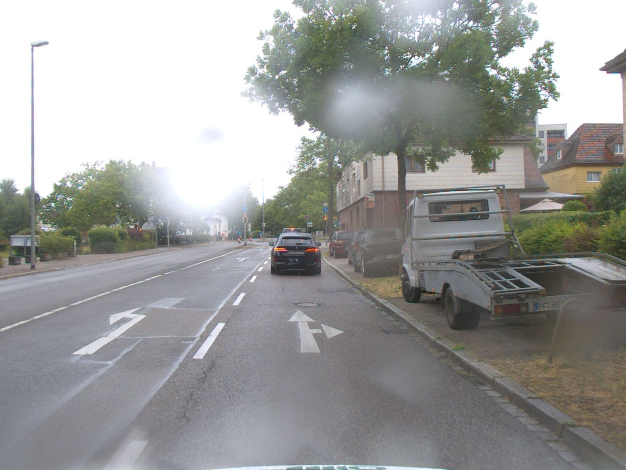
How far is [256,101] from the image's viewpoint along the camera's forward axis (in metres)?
17.6

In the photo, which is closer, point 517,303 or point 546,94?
point 517,303

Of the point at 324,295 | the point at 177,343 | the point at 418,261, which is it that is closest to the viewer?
the point at 177,343

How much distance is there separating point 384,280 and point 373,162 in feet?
77.4

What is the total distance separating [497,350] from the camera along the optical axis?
303 inches

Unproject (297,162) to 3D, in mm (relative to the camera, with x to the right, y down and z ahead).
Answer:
(-1055, -4569, 41738)

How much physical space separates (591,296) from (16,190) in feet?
251

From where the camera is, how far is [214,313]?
11.8 meters

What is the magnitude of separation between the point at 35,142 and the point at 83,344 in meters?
24.1

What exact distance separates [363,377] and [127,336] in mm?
4015

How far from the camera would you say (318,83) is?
16.2 meters

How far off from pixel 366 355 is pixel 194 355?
216cm

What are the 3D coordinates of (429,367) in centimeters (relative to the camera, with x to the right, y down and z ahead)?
(135, 146, 735)

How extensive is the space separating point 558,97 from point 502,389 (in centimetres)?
1216

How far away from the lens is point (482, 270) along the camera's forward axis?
869 cm

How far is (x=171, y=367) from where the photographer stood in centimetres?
717

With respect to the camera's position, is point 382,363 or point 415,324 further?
point 415,324

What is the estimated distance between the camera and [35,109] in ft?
97.5

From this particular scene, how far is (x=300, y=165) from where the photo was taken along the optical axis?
40.1 m

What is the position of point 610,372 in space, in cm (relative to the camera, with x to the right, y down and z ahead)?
(290, 128, 622)

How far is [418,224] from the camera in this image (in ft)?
40.9

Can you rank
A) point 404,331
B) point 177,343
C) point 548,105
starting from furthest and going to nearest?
point 548,105
point 404,331
point 177,343

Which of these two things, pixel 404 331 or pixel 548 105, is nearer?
pixel 404 331
